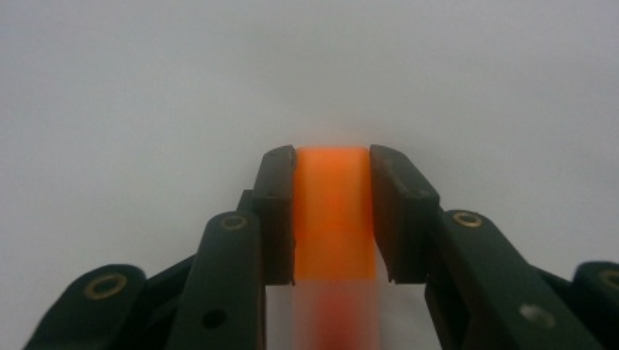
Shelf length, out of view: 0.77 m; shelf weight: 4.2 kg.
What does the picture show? A black gripper with a bright orange object between its jaws, against a plain pale grey background.
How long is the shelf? 0.77 m
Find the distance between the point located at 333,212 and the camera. Around 93 millimeters
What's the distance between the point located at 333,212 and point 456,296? Around 38 millimeters
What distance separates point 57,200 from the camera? Around 114 millimeters
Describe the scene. A black two-jawed gripper reaches in from the bottom of the view, with a bright orange object between its fingertips. Below the orange part is a paler, see-through-looking area with a reddish blur. The background is a plain, pale grey surface.
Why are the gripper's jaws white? They aren't white; they're black.
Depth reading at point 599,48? Around 129 millimeters
